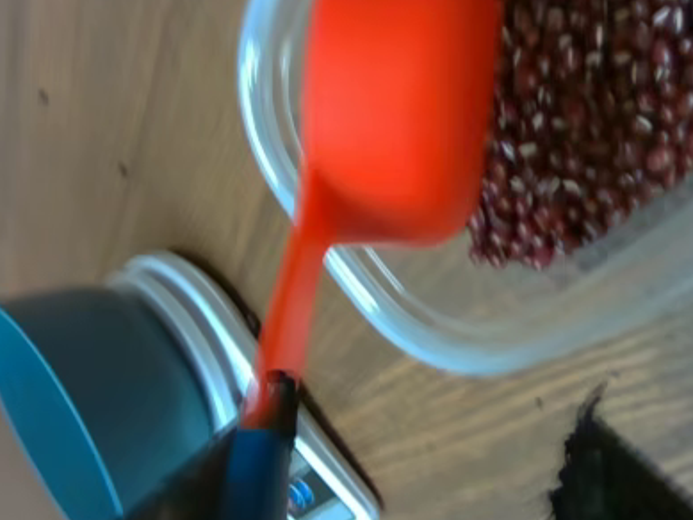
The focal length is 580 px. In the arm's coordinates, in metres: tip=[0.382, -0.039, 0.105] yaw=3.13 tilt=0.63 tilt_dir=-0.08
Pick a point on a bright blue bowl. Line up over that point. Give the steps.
Bright blue bowl: at (98, 390)
Spot straight below the gripper: (551, 327)
Error right in the image ≈ -0.216 m
Error up in the image ≈ -0.106 m
Image right, in the arm's axes = (cos(yaw), sin(yaw)) = (cos(3.13), sin(3.13)) = (-1.000, 0.012)
Image up, in the arm's axes = (-sin(yaw), cos(yaw)) = (-0.012, -1.000)
Move = error right * image right + error up * image up = -0.216 * (-1.000, 0.012) + (-0.106) * (-0.012, -1.000) = (0.217, 0.103) m
Goal = tip + move = (0.382, -0.039) + (0.217, 0.103) = (0.599, 0.064) m
Length of the move = sqrt(0.217^2 + 0.103^2) = 0.240 m
Lined up before the move (within 0.02 m)? 0.240 >= 0.02, so no
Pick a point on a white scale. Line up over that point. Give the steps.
White scale: at (332, 510)
Spot straight below the gripper: (551, 327)
Error right in the image ≈ -0.144 m
Error up in the image ≈ -0.201 m
Image right, in the arm's axes = (cos(yaw), sin(yaw)) = (cos(3.13), sin(3.13)) = (-1.000, 0.012)
Image up, in the arm's axes = (-sin(yaw), cos(yaw)) = (-0.012, -1.000)
Move = error right * image right + error up * image up = -0.144 * (-1.000, 0.012) + (-0.201) * (-0.012, -1.000) = (0.146, 0.199) m
Goal = tip + move = (0.382, -0.039) + (0.146, 0.199) = (0.528, 0.160) m
Length of the move = sqrt(0.146^2 + 0.199^2) = 0.247 m
Lined up before the move (within 0.02 m)? 0.247 >= 0.02, so no
